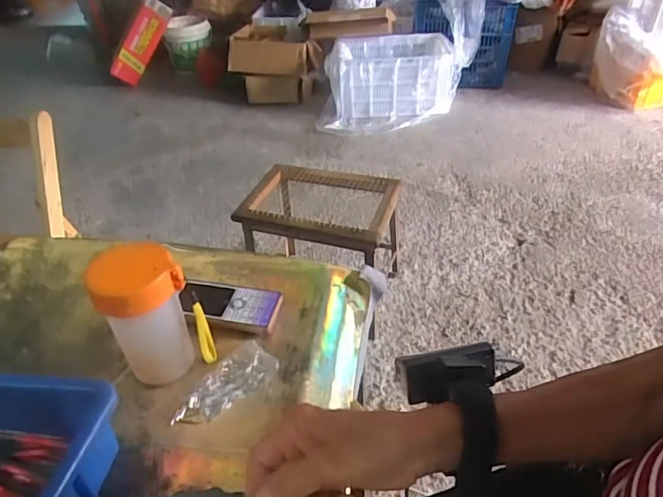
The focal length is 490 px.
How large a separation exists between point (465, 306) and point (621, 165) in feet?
3.16

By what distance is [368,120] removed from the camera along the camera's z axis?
2.18 metres

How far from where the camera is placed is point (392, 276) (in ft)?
4.55

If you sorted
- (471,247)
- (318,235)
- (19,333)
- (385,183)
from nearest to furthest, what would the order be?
(19,333)
(318,235)
(385,183)
(471,247)

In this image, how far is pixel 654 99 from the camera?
2046 mm

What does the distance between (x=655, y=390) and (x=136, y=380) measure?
43.4 cm

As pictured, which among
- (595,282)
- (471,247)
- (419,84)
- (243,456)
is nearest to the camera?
(243,456)

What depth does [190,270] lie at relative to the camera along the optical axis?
1.974 feet

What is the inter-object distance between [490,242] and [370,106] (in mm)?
968

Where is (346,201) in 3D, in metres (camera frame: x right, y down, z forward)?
(0.052, -0.161, 1.691)

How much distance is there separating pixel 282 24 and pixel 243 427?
7.775 ft

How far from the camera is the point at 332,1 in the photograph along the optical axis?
8.071ft

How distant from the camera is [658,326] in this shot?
46.44 inches

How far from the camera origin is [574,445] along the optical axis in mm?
316

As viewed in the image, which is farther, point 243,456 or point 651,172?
point 651,172

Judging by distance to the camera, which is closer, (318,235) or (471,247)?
(318,235)

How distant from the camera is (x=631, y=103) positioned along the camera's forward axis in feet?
6.84

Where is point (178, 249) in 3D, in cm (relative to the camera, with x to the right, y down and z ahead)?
(-18.8, 0.1, 60.6)

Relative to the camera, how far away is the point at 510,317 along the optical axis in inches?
48.63

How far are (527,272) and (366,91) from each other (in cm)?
116.0

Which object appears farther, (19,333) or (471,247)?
(471,247)

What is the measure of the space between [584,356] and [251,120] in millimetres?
1713

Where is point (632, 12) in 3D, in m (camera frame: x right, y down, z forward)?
(1.180, -0.926, 1.915)
